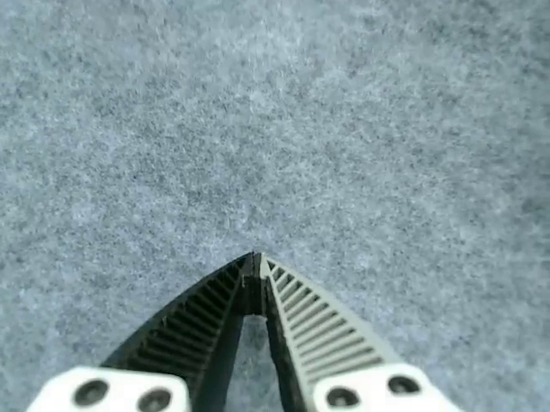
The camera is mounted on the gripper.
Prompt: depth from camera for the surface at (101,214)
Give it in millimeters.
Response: 144 mm

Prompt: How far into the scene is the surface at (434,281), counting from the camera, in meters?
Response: 0.13 m

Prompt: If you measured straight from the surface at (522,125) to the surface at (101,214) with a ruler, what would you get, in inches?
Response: 6 in

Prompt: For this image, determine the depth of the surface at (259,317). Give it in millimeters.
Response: 131 mm

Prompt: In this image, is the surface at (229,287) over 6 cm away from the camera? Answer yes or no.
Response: yes

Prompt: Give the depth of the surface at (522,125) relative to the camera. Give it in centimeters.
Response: 13 cm

